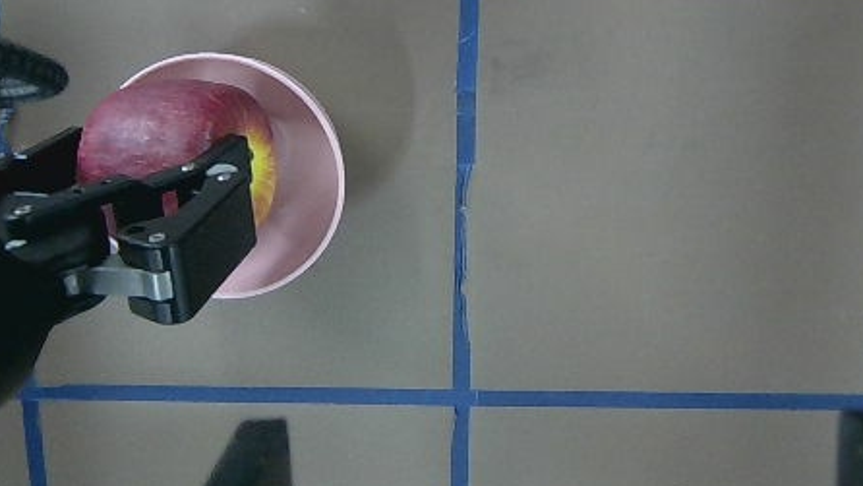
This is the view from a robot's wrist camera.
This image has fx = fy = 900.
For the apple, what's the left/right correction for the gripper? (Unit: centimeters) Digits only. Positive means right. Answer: -14.8
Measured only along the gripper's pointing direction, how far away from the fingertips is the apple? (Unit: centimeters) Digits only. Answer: 20.0
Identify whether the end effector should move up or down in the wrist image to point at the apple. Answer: up
